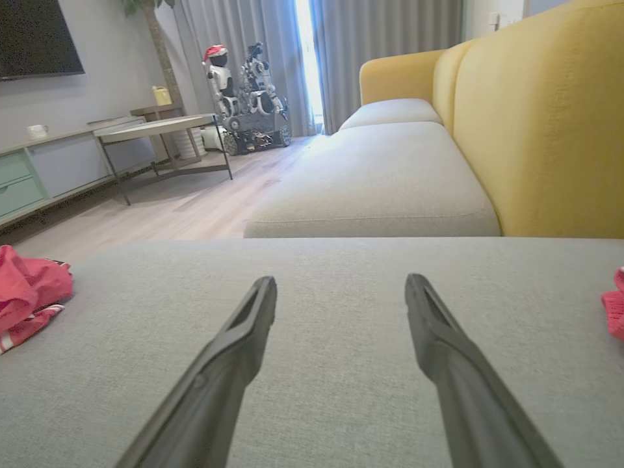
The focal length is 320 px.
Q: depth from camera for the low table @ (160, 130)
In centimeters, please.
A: 218.5cm, roughly.
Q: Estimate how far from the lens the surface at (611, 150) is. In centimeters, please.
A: Maybe 44.6cm.
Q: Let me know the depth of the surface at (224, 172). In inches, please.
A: Maybe 109.5in.
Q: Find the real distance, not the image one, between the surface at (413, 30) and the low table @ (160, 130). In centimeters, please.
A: Somewhere around 264.6cm.
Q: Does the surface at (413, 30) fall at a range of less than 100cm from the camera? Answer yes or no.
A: no
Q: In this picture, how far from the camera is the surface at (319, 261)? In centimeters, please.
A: Roughly 43.0cm.
